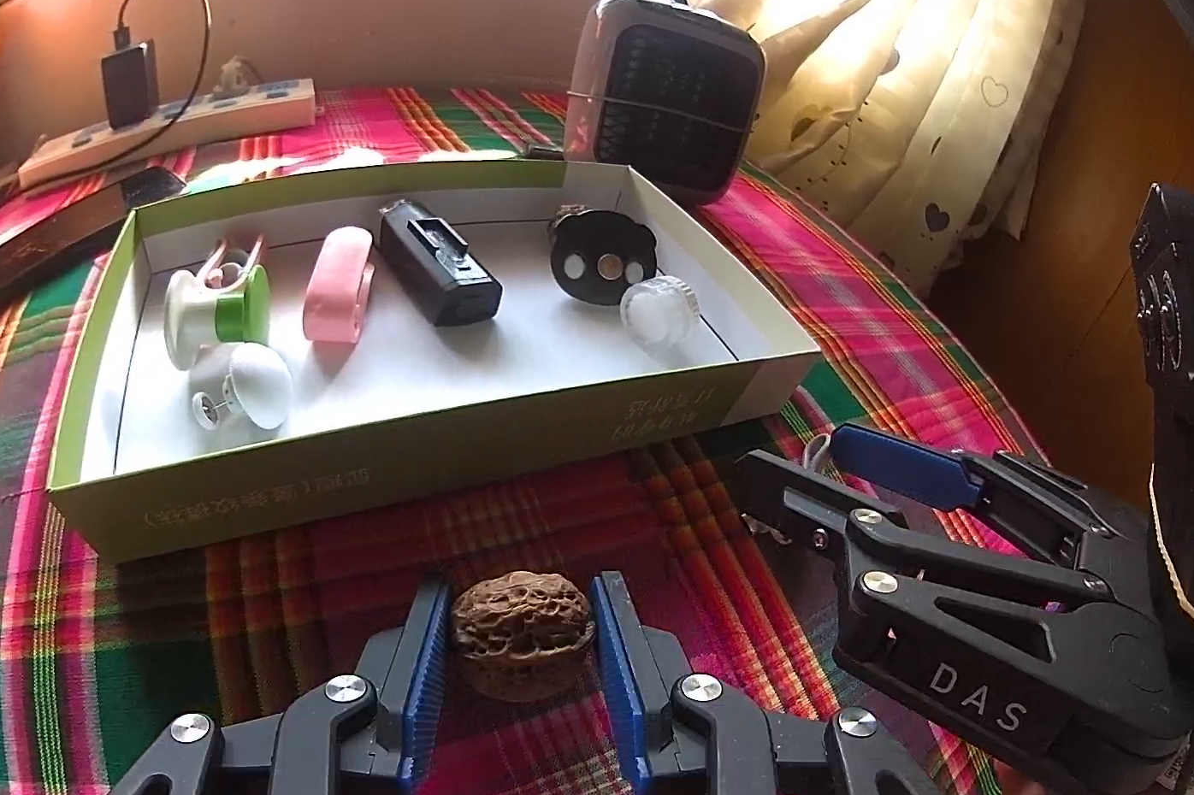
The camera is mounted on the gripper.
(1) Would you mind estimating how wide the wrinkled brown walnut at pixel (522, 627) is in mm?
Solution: 28 millimetres.
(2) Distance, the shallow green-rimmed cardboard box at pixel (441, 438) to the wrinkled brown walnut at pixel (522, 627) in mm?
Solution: 48 millimetres.
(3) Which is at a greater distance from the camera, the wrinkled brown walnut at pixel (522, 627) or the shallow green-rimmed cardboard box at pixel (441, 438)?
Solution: The shallow green-rimmed cardboard box.
